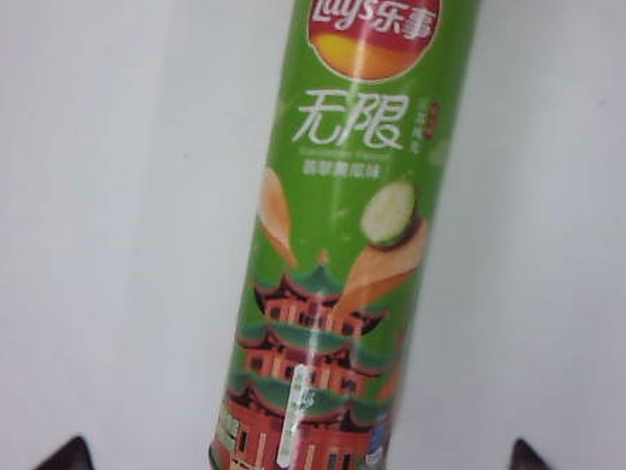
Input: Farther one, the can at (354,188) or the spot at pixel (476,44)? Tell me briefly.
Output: The spot at pixel (476,44) sits farther back.
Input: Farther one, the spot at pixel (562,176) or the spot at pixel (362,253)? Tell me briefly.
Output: The spot at pixel (562,176) sits farther back.
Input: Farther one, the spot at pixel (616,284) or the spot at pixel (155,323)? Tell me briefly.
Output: The spot at pixel (155,323) sits farther back.
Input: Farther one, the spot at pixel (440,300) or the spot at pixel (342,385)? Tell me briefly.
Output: The spot at pixel (440,300) sits farther back.
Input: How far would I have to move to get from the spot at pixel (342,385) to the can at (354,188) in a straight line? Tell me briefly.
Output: Looks like 6.7 cm.
